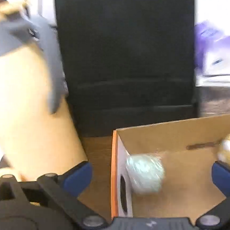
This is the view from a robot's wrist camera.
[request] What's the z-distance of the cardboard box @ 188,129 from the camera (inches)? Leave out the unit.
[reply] 13
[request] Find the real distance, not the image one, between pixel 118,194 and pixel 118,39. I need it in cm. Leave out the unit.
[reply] 25
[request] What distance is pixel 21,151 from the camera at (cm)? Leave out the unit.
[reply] 26
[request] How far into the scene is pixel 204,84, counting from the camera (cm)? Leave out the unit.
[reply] 31
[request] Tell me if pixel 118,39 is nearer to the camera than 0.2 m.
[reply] nope
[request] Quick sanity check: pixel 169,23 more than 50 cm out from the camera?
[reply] nope
